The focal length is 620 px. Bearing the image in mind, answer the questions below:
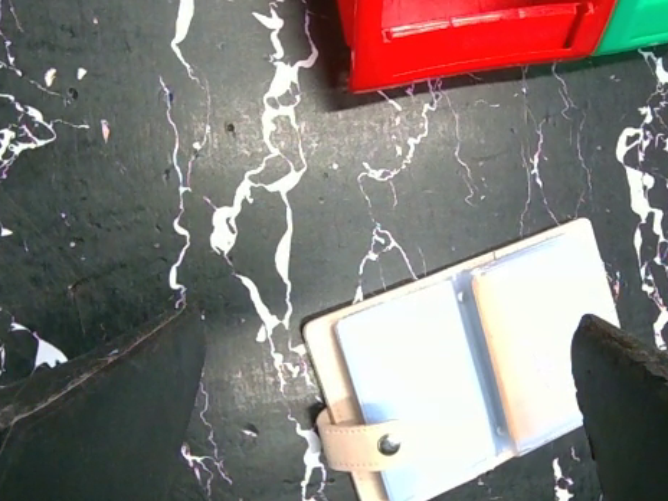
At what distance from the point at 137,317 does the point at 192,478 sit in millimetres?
76

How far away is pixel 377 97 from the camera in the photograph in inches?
11.48

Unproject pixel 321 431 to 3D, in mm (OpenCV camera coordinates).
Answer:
(-5, 80, 278)

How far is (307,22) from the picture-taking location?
0.283 m

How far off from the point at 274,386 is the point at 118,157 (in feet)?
0.393

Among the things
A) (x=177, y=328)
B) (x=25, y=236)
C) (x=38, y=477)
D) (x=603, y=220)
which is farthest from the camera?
(x=603, y=220)

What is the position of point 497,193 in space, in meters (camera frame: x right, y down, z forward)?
(0.083, -0.028, 0.307)

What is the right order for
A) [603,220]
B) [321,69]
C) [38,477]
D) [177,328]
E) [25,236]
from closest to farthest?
[38,477]
[177,328]
[25,236]
[321,69]
[603,220]

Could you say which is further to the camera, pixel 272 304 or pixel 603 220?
pixel 603 220

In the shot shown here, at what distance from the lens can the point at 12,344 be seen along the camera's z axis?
26.4cm

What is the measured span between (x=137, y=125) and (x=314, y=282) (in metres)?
0.102

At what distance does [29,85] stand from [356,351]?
0.175 m

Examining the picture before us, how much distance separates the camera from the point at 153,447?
12.2 centimetres

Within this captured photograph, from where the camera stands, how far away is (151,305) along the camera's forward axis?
0.900 feet

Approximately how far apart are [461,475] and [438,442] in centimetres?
2.4

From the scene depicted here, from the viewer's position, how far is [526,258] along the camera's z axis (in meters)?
0.301

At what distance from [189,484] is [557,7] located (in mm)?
265

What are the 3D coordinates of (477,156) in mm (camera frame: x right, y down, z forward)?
(72, -47, 303)

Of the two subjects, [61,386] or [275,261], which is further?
[275,261]

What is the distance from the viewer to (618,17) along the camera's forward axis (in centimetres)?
26.7

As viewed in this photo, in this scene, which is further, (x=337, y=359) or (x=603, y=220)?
(x=603, y=220)

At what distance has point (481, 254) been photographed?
306 millimetres

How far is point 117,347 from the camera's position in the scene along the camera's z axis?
0.391 ft
